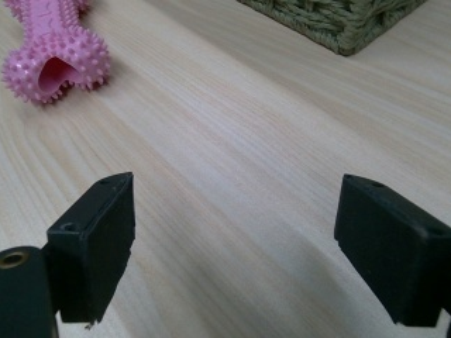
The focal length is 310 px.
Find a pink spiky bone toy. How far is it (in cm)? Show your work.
Position in the image: (61, 59)
Edges: (11, 51), (106, 51)
Size in pixels = 106 - 11 = 95 px
Physical size: about 5.1 cm
Depth = focal length * physical size / size in pixels = 310 * 5.1 / 95 = 16.6 cm
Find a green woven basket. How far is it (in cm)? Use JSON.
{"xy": [343, 24], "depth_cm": 15.9}
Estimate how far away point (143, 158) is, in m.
0.153
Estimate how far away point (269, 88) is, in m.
0.165
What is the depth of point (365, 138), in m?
0.141
